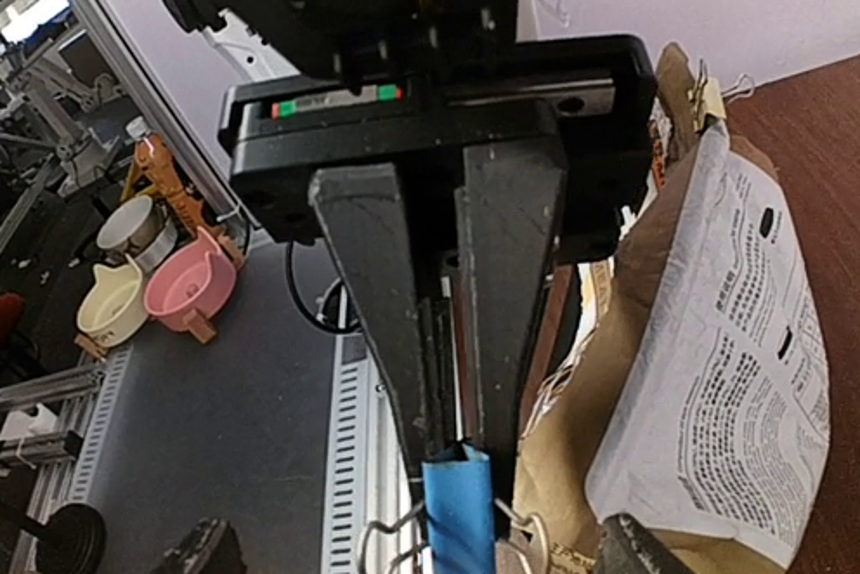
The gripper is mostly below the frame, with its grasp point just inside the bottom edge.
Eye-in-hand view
gripper-frame offset to the blue clip at (456,477)? No need to be exact. Tell me briefly. 0.01 m to the right, 0.01 m up and 0.01 m forward.
